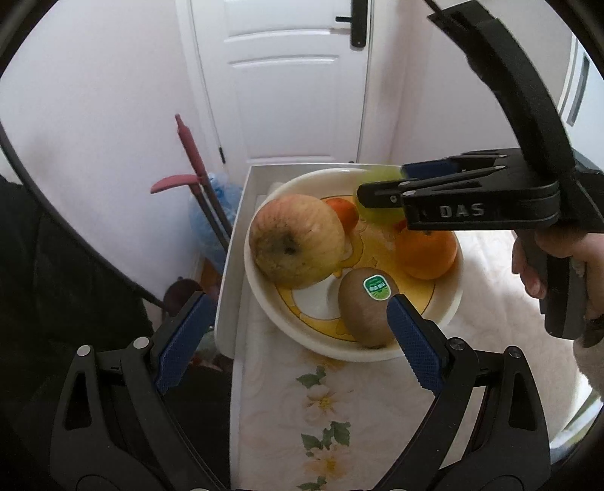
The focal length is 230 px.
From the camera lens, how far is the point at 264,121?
104.1cm

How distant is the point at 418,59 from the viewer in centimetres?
66.0

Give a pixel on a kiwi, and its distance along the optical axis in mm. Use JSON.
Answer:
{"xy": [365, 312], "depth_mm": 143}

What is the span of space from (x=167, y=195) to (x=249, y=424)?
2.753 feet

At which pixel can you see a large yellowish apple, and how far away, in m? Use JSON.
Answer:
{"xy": [296, 240], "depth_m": 0.150}

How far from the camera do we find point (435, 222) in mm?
99

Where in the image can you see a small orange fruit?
(341, 213)

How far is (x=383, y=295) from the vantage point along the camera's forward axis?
14.7 cm

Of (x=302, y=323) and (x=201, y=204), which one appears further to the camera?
(x=201, y=204)

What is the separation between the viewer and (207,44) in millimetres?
689

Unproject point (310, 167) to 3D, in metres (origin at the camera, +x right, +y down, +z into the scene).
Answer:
(0.012, -0.070, 0.248)

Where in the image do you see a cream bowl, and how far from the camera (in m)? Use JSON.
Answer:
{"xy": [449, 308], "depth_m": 0.149}

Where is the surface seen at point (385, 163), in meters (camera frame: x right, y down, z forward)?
(0.497, -0.394, 1.238)

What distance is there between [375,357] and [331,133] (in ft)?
3.711

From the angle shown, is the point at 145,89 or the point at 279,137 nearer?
the point at 145,89

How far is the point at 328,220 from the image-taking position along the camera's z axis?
0.509ft

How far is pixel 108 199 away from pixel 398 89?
1202mm

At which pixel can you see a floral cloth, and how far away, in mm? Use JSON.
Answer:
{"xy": [328, 416], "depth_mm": 131}

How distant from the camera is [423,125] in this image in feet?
2.514

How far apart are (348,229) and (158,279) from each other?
0.741m

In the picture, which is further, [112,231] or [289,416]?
[112,231]

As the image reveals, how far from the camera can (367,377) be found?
149 mm
